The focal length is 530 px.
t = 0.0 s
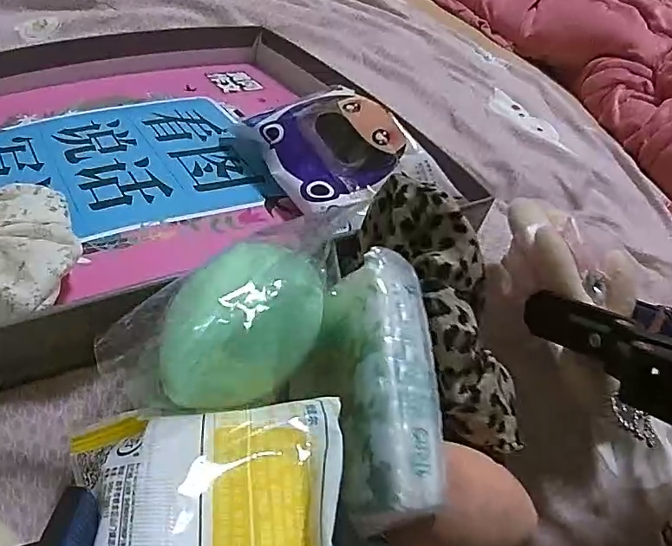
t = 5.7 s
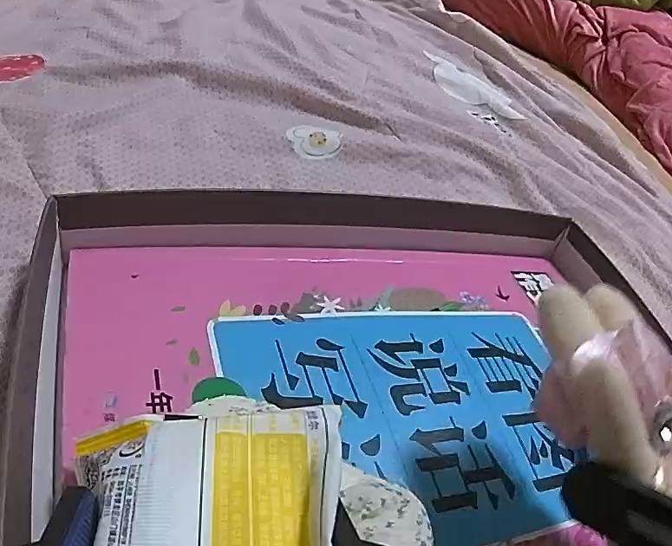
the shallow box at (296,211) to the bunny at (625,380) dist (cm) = 16.8
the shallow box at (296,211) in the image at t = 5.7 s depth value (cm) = 25.4
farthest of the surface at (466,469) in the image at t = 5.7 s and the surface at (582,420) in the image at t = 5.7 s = surface at (466,469) in the image at t = 5.7 s
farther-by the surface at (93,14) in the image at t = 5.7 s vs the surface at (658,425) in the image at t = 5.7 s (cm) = 29.3
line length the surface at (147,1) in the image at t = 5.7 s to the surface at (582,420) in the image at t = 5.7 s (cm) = 53.0
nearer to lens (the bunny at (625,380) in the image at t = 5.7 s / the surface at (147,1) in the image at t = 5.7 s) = bunny at (625,380) in the image at t = 5.7 s
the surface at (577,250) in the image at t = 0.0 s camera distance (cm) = 21.9
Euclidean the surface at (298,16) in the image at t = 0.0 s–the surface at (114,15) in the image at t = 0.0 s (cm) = 17.1
